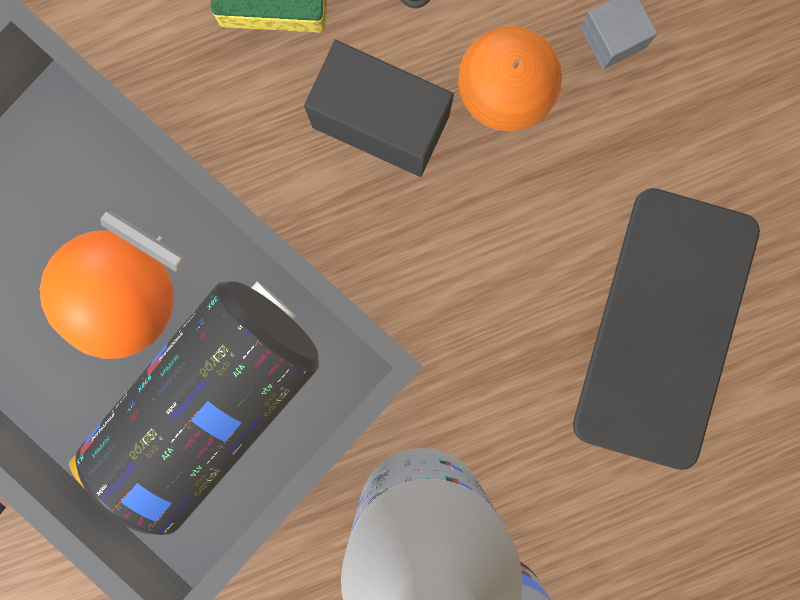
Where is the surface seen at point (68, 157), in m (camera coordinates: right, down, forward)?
(-0.200, -0.086, 0.627)

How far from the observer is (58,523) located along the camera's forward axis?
0.546 metres

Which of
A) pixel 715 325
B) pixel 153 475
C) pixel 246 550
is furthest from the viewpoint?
pixel 715 325

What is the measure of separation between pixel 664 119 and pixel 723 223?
0.238 ft

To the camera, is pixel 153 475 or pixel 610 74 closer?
pixel 153 475

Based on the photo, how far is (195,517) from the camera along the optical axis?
24.30 inches

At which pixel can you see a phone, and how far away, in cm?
(666, 328), 61.7 cm

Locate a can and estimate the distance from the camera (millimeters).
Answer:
(195,409), 497 millimeters

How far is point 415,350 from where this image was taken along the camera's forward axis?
62.5 centimetres

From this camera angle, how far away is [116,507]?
507 mm

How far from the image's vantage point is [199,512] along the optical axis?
2.025 ft

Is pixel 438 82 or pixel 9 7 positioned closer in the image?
pixel 9 7

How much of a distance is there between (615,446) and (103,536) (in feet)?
0.976

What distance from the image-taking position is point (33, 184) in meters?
0.627

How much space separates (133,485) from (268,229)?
14.9 centimetres

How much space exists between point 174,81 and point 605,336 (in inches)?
11.91

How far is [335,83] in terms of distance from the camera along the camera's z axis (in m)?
0.571

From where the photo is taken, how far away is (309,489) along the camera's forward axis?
21.51 inches

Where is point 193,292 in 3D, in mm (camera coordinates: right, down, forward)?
(-124, -4, 624)
